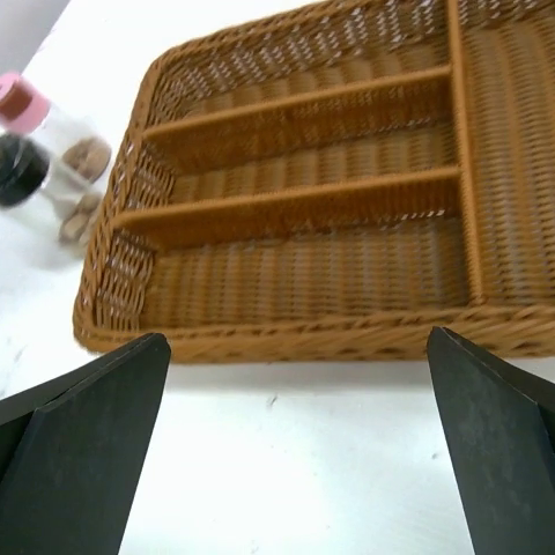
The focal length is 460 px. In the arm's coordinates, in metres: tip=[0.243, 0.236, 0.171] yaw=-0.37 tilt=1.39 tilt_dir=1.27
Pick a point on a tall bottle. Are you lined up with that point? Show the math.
Tall bottle: at (15, 176)
Going straight down, the gripper lands at: (392, 426)
Gap right in the picture ≈ -0.247 m
Gap up in the picture ≈ 0.182 m
Picture right, in the arm's axes = (cos(yaw), sin(yaw)) = (cos(-0.37), sin(-0.37)) = (0.932, -0.362)
Picture up, in the arm's axes = (-sin(yaw), cos(yaw)) = (0.362, 0.932)
Move = gap right · picture right + gap up · picture up = -0.247 · (0.932, -0.362) + 0.182 · (0.362, 0.932) = (-0.164, 0.259) m
Target = tip + move = (0.243, 0.236) + (-0.164, 0.259) = (0.079, 0.495) m
Length of the move = √((-0.164)² + 0.259²) = 0.307 m
Lined up (within 0.02 m)? 0.307 ≥ 0.02, so no
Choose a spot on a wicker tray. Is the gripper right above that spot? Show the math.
Wicker tray: at (534, 187)
Going straight down, the gripper lands at: (392, 426)
Gap right in the picture ≈ 0.110 m
Gap up in the picture ≈ 0.138 m
Picture right, in the arm's axes = (cos(yaw), sin(yaw)) = (cos(-0.37), sin(-0.37)) = (0.932, -0.362)
Picture up, in the arm's axes = (-sin(yaw), cos(yaw)) = (0.362, 0.932)
Move = gap right · picture right + gap up · picture up = 0.110 · (0.932, -0.362) + 0.138 · (0.362, 0.932) = (0.152, 0.089) m
Target = tip + move = (0.243, 0.236) + (0.152, 0.089) = (0.395, 0.325) m
Length of the move = √(0.152² + 0.089²) = 0.176 m
Lined up (within 0.02 m)? 0.176 ≥ 0.02, so no
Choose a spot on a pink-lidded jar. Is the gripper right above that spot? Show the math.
Pink-lidded jar: at (17, 106)
Going straight down, the gripper lands at: (392, 426)
Gap right in the picture ≈ -0.285 m
Gap up in the picture ≈ 0.276 m
Picture right, in the arm's axes = (cos(yaw), sin(yaw)) = (cos(-0.37), sin(-0.37)) = (0.932, -0.362)
Picture up, in the arm's axes = (-sin(yaw), cos(yaw)) = (0.362, 0.932)
Move = gap right · picture right + gap up · picture up = -0.285 · (0.932, -0.362) + 0.276 · (0.362, 0.932) = (-0.166, 0.360) m
Target = tip + move = (0.243, 0.236) + (-0.166, 0.360) = (0.077, 0.596) m
Length of the move = √((-0.166)² + 0.360²) = 0.396 m
Lined up (within 0.02 m)? 0.396 ≥ 0.02, so no
